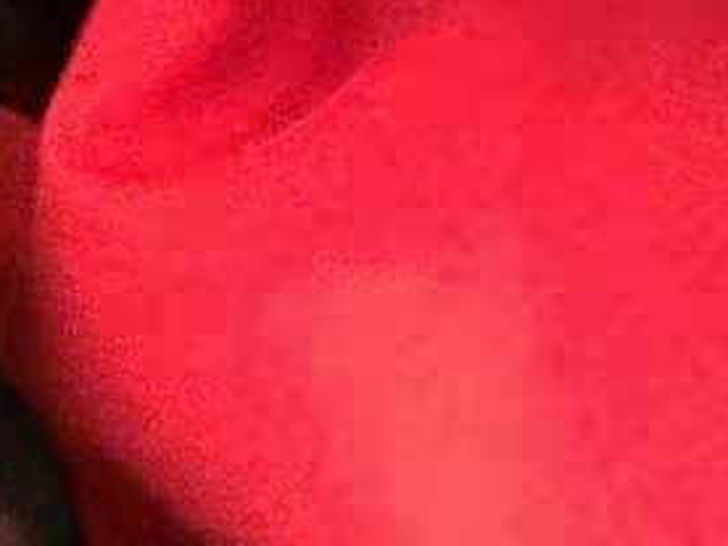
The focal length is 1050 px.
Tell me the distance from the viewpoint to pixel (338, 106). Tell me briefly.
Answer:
3.1 inches, roughly.
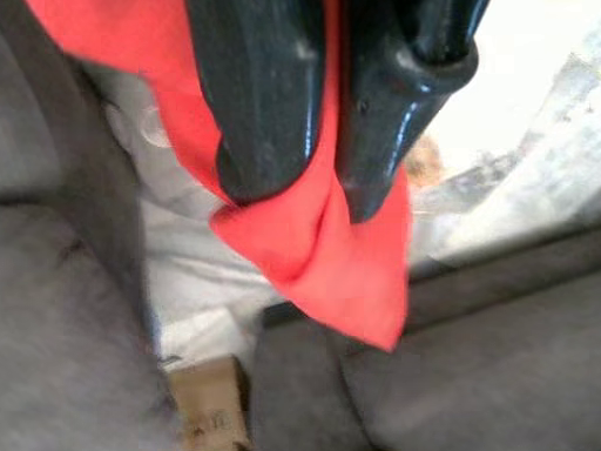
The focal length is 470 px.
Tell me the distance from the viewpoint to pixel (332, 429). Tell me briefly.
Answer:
35.2 inches, roughly.
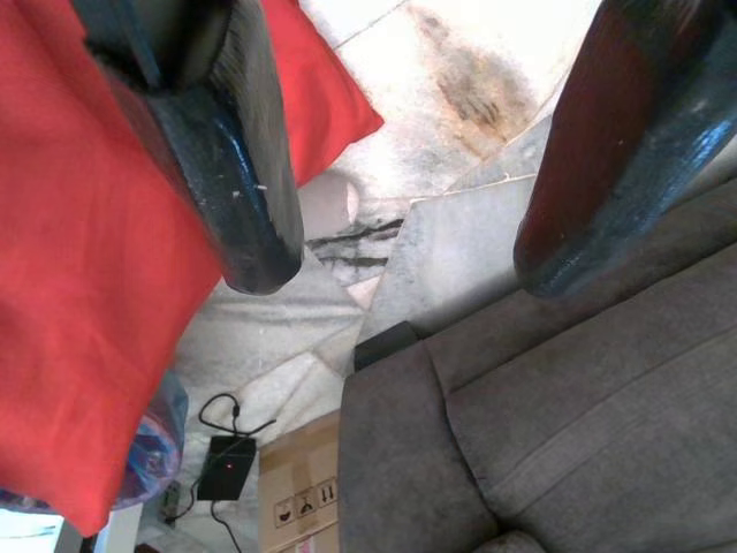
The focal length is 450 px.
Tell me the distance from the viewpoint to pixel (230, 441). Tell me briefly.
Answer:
40.2 inches, roughly.
